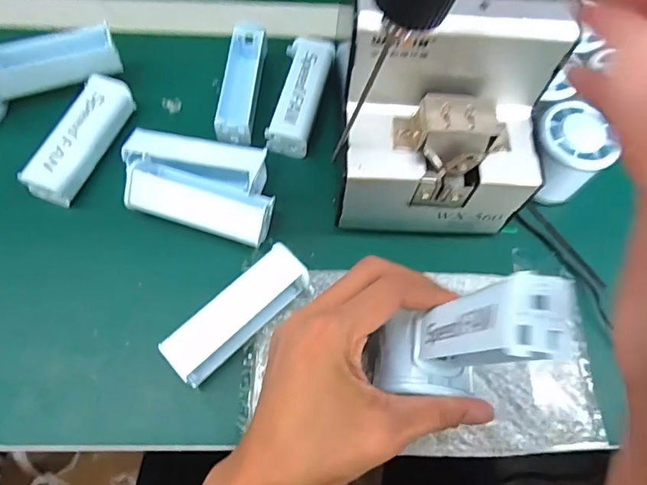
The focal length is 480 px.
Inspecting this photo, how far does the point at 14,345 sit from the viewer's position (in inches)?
13.08

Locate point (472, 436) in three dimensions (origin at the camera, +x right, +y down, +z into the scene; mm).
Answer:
(94, 123, 304)

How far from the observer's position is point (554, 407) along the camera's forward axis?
12.34 inches

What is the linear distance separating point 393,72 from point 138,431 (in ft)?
0.915

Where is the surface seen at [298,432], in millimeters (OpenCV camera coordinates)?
(-12, 94, 238)

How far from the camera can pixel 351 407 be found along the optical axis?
24.0 centimetres

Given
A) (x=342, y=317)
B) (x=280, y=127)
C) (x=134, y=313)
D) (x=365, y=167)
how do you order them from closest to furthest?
1. (x=342, y=317)
2. (x=365, y=167)
3. (x=134, y=313)
4. (x=280, y=127)

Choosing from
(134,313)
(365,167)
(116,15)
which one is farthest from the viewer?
(116,15)

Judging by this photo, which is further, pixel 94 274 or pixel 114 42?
pixel 114 42

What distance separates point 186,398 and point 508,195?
0.828ft

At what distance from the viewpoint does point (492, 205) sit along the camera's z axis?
13.12 inches

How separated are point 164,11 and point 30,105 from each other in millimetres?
539

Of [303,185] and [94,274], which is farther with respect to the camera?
[303,185]

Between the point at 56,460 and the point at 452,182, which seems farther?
the point at 56,460

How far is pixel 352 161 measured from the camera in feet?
0.972

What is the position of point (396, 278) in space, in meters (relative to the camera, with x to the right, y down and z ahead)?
(0.039, 0.019, 0.256)

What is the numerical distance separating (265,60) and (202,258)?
18.9 centimetres

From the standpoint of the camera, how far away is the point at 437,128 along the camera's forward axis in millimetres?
281

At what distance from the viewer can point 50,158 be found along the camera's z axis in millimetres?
345

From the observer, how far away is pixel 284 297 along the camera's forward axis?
0.322 metres

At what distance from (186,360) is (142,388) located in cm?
4.3

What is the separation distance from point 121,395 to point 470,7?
310mm

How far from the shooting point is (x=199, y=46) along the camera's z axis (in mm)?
412
